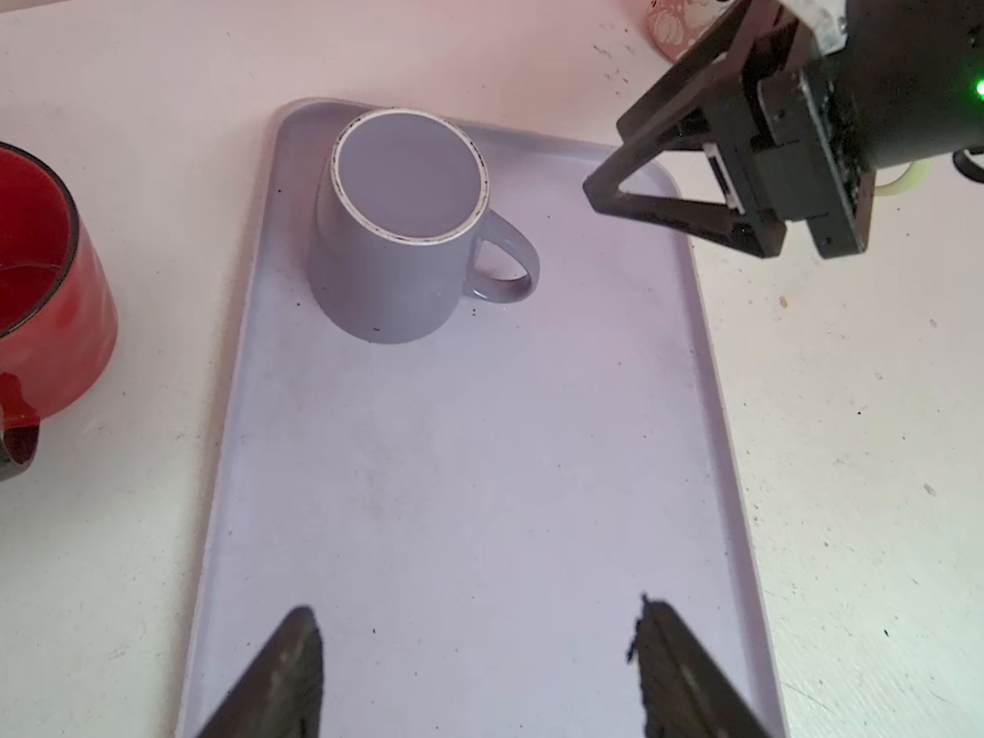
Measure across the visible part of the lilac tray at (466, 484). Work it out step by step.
Real size ≈ 27.5 cm
Opposite edges: (219, 465), (749, 548)
Size in pixels = sqrt((749 - 219)^2 + (548 - 465)^2) = 536 px
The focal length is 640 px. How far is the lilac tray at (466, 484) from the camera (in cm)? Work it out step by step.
Distance from the camera = focal length * real size / size in pixels = 640 * 27.5 / 536 = 32.8 cm
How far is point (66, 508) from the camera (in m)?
0.276
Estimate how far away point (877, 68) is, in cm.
20.0
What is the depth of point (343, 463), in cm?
31.1
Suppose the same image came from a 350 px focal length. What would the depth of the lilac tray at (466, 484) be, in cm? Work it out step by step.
Distance from the camera = focal length * real size / size in pixels = 350 * 27.5 / 536 = 18.0 cm
